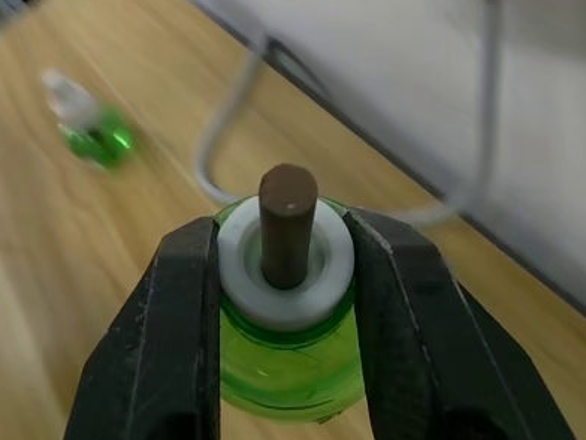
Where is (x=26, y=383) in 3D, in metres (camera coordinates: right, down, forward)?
(-0.161, 0.099, 0.346)

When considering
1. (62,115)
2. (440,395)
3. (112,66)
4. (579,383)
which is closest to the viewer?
(440,395)

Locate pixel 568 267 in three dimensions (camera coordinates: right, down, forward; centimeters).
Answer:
(14.2, 2.4, 31.9)

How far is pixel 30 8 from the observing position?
573mm

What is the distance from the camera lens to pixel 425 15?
0.878 feet

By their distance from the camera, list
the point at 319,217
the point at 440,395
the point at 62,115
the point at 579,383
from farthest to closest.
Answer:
1. the point at 62,115
2. the point at 579,383
3. the point at 319,217
4. the point at 440,395

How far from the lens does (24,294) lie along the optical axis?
380mm

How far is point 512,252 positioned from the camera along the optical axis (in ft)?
1.172

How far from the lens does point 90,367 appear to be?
6.5 cm

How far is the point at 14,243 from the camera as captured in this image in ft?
1.331

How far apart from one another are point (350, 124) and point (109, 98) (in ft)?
0.639

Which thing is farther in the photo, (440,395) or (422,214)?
(422,214)

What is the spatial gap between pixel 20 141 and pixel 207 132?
0.176m

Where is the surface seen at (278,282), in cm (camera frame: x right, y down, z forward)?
(-0.2, 0.9, 9.1)

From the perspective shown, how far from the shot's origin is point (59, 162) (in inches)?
17.20

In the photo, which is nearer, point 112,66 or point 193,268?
point 193,268

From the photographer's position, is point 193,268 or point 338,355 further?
point 338,355

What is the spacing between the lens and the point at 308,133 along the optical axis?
388 millimetres

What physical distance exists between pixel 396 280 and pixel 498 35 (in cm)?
18.6

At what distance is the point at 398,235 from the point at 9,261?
0.378m

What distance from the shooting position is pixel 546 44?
0.215 m
